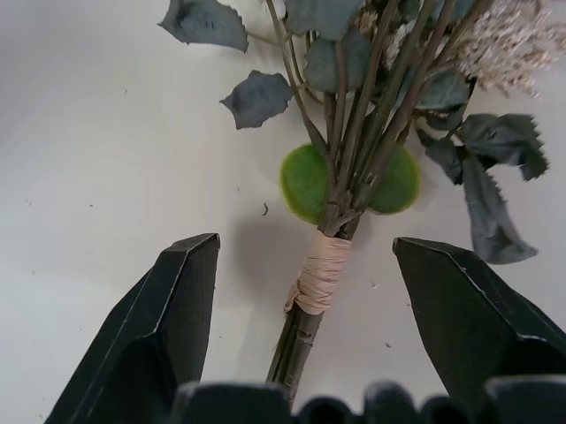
The spot at [239, 309]: more than 8 cm from the lens or not? (Y/N) -> Y
Report the depth value at the spot at [188, 191]. Roughly is fine. -> 13 cm
What's the range from the camera to the spot at [61, 299]? Roughly is fine. -> 12 cm
Any idea how far the spot at [398, 23] is from the spot at [84, 277]? Roughly is fine. -> 13 cm
Guess how far the spot at [291, 170] is from the lens. Roughly is fine. -> 11 cm
